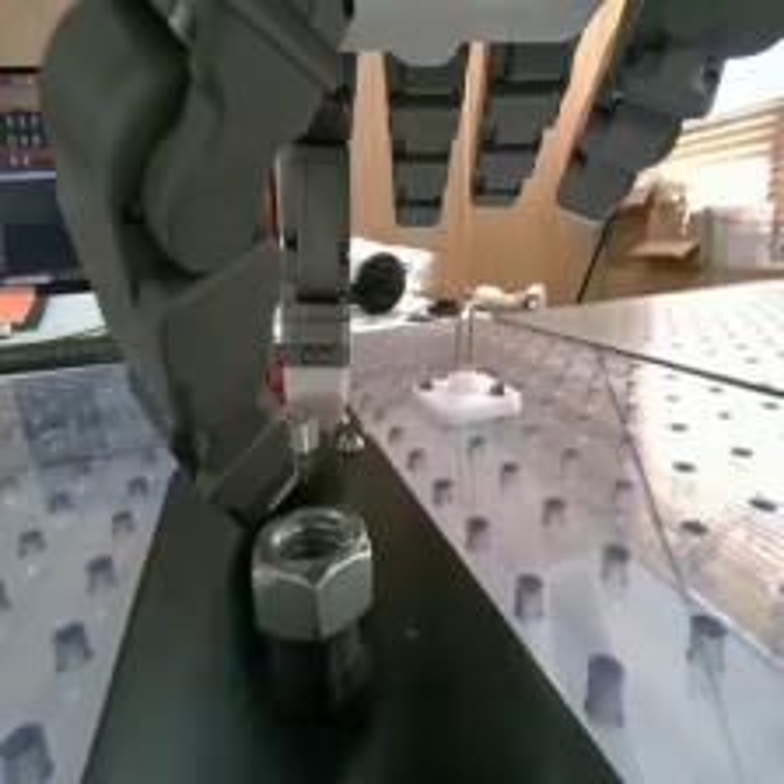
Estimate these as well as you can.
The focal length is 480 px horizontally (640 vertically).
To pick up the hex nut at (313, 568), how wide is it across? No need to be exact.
2 centimeters.
